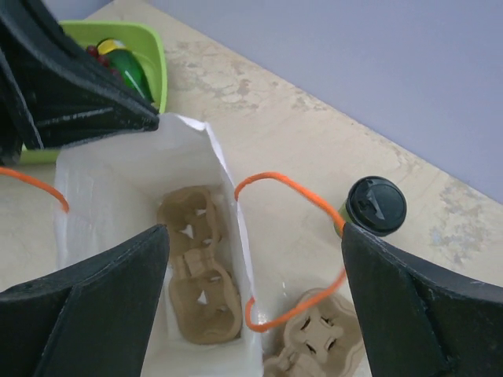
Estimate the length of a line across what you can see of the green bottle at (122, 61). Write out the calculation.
Physical size ≈ 13.6 cm
Opposite edges: (103, 40), (150, 92)
Apparent size = sqrt((150 - 103)^2 + (92 - 40)^2) = 70 px
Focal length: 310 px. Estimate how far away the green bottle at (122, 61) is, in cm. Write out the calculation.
Distance from the camera = focal length * physical size / apparent size = 310 * 13.6 / 70 = 60.2 cm
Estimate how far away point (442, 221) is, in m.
0.573
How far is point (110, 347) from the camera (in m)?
0.089
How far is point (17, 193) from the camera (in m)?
0.504
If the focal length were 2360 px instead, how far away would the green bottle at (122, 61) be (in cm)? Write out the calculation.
Distance from the camera = focal length * physical size / apparent size = 2360 * 13.6 / 70 = 458.5 cm
